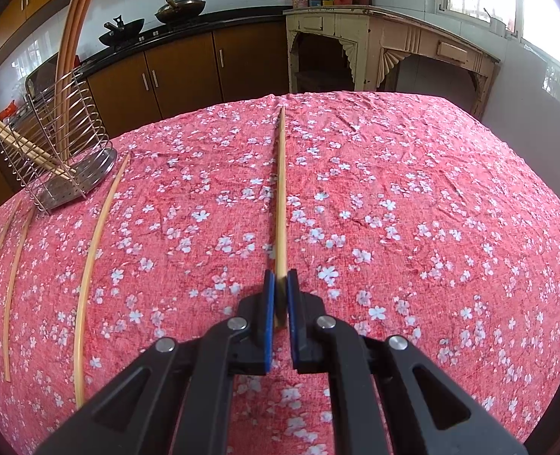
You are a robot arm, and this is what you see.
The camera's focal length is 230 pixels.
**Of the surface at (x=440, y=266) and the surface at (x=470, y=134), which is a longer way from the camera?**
The surface at (x=470, y=134)

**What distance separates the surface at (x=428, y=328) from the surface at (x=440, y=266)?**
4.6 cm

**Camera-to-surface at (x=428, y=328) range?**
10.5 cm

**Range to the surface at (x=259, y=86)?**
118.7 cm

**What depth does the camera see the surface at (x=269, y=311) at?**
9.0 cm

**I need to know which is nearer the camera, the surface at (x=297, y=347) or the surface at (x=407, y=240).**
The surface at (x=297, y=347)

